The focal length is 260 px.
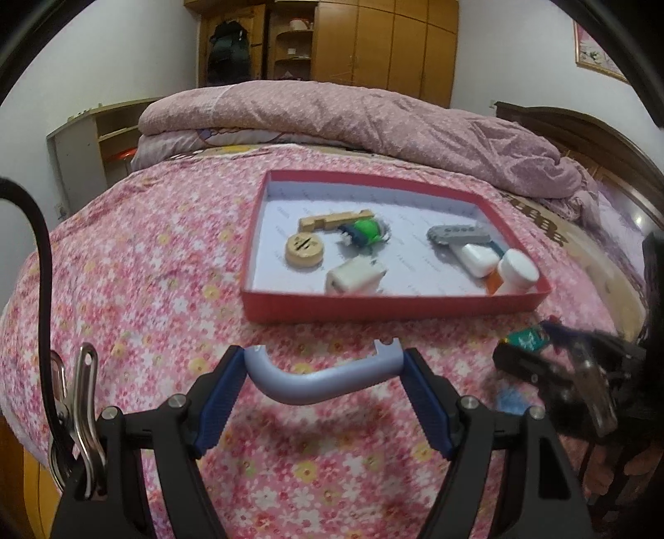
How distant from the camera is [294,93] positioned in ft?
1.904

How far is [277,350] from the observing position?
153mm

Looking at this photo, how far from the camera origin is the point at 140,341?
0.471 feet

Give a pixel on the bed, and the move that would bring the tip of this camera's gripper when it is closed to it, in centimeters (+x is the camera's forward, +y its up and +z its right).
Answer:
[145, 270], offset (5.0, 4.7, -15.1)

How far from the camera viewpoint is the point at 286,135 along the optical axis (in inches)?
24.20

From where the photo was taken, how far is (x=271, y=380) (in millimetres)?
97

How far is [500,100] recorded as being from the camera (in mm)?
1382

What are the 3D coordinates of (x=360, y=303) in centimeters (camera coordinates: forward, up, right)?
(14.9, -1.2, 2.3)

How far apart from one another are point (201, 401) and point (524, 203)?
797 mm

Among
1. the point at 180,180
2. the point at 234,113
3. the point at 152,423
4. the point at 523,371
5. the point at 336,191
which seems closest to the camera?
the point at 152,423

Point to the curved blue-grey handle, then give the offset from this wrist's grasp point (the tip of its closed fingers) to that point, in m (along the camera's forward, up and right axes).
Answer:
(319,379), offset (-0.031, -0.004, -0.001)

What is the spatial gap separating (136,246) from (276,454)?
0.705 feet

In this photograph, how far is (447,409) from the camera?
68 mm

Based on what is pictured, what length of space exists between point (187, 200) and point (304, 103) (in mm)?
515

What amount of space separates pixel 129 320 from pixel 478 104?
2917 mm

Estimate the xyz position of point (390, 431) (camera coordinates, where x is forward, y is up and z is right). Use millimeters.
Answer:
(125, -85, 40)

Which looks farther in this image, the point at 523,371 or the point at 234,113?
the point at 234,113

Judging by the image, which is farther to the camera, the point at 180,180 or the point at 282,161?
the point at 282,161

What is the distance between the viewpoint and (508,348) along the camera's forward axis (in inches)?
4.88
